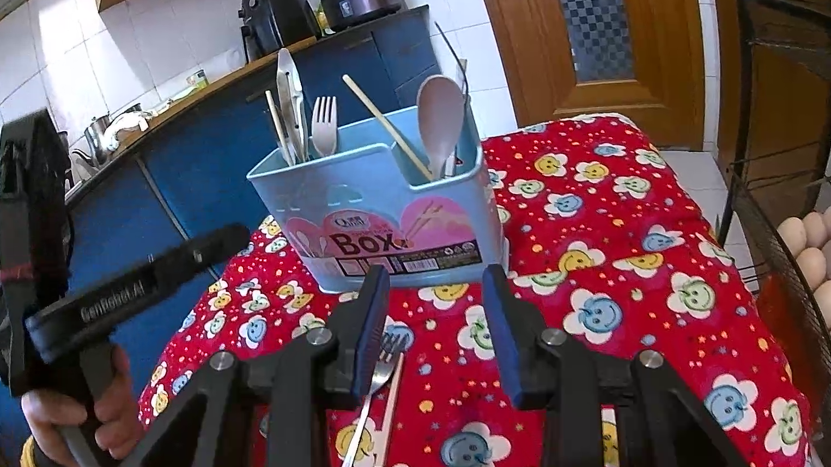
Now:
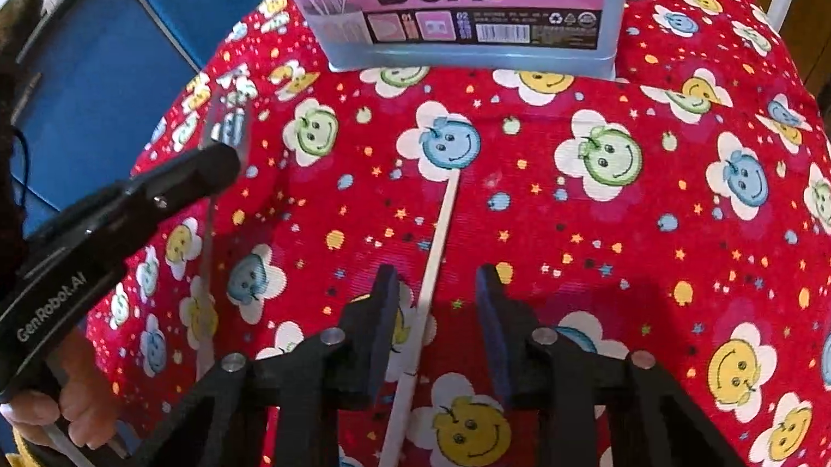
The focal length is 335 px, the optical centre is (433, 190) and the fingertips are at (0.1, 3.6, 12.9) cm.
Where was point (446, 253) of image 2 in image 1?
[396, 401]
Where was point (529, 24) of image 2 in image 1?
[434, 258]
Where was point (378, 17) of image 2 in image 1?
[345, 261]
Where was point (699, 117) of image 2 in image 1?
[556, 287]
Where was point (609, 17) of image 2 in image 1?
[482, 241]
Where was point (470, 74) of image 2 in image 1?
[405, 294]
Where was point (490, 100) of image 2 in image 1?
[417, 311]
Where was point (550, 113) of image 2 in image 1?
[452, 313]
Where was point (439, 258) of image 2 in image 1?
[392, 403]
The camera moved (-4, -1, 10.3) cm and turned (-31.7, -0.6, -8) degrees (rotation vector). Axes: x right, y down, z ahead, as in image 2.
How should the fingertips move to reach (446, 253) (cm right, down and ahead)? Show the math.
Same point in image 1: (396, 401)
Lens distortion: too large to triangulate
Depth by eye ≈ 13.1 cm
Right of the camera = (x - centre x) × depth / focal length = (446 - 433) × 13.1 / 335 = 0.5 cm
Down from the camera = (y - centre y) × depth / focal length = (253 - 190) × 13.1 / 335 = 2.5 cm
Offset = (right, down, depth) - fingertips = (0.5, 2.5, 13.1) - (0.1, 3.6, 12.9) = (0.4, -1.1, 0.2) cm
Would the fingertips close on that exact spot? maybe
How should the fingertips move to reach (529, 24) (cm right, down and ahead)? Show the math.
Same point in image 1: (434, 258)
Lens distortion: too large to triangulate
Depth by eye ≈ 14.0 cm
Right of the camera ≈ 4.5 cm
Down from the camera ≈ -7.8 cm
Offset = (right, down, depth) - fingertips = (4.5, -7.8, 14.0) - (0.1, 3.6, 12.9) = (4.4, -11.4, 1.1) cm
Would the fingertips close on that exact spot? no
